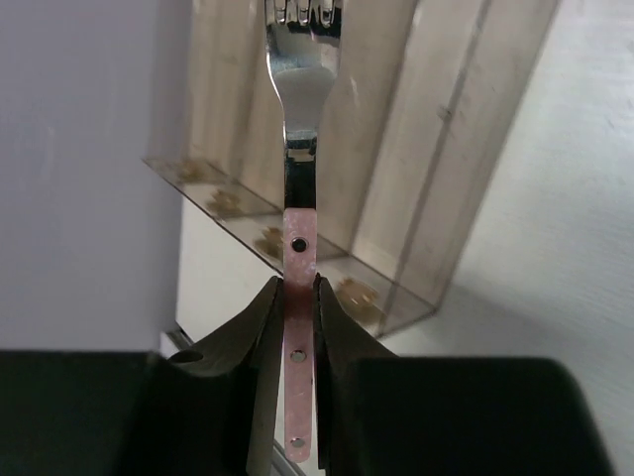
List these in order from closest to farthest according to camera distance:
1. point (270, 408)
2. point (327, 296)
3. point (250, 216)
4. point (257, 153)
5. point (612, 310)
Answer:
point (270, 408) → point (327, 296) → point (612, 310) → point (250, 216) → point (257, 153)

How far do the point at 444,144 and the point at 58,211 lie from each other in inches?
16.44

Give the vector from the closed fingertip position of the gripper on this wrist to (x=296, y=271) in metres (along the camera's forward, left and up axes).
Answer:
(-0.017, 0.001, 0.007)

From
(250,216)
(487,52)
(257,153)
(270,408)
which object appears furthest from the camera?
(257,153)

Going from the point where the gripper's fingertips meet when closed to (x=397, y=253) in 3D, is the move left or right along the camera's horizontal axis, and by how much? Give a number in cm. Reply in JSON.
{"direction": "right", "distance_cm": 5.8}

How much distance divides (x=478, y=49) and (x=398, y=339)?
178 mm

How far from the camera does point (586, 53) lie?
0.546 feet

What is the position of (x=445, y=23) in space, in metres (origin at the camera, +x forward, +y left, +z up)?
(0.211, -0.070, 0.121)

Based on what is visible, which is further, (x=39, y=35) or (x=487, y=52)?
(x=39, y=35)

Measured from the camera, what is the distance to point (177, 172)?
0.37 metres

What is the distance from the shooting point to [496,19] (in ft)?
0.63

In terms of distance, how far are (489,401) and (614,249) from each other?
0.18 meters

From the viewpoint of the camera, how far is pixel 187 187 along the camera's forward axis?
13.26 inches

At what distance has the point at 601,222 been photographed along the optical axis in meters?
0.17

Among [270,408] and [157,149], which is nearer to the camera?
[270,408]

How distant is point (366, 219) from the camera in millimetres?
268

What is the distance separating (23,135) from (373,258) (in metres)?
0.37

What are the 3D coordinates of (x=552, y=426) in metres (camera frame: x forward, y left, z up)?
(0.031, -0.019, -0.015)

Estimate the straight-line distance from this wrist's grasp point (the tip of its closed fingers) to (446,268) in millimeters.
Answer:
113

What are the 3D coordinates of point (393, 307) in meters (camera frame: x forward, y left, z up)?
(0.231, -0.045, -0.038)

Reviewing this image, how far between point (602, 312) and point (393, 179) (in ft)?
0.43

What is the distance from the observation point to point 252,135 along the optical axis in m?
0.35

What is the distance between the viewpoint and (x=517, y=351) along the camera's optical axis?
0.663 feet

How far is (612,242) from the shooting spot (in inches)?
6.58

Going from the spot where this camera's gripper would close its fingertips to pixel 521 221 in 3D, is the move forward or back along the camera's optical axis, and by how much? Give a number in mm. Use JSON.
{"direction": "forward", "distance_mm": 45}

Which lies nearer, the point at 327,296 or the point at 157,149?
the point at 327,296

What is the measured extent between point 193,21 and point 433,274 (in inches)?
12.88
